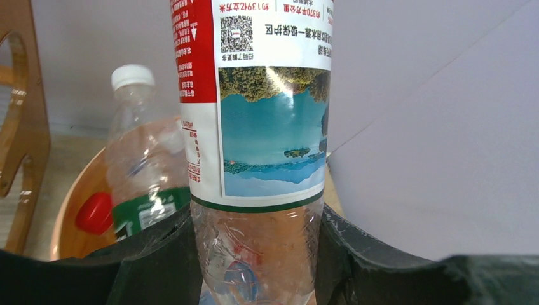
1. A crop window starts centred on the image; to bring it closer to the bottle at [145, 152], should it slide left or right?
Left.
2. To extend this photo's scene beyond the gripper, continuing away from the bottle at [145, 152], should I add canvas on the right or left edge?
Right.
